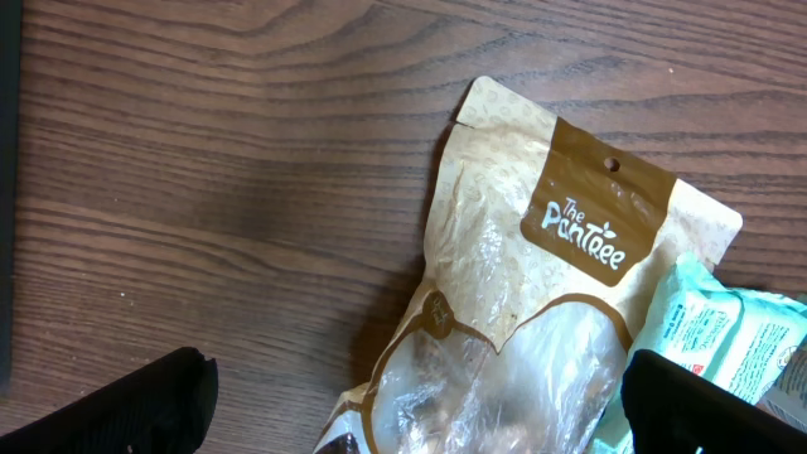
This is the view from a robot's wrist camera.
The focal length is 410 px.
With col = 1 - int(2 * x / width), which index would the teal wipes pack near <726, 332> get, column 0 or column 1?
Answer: Column 0.
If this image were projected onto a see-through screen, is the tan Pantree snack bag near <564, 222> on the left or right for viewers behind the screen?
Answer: Left.
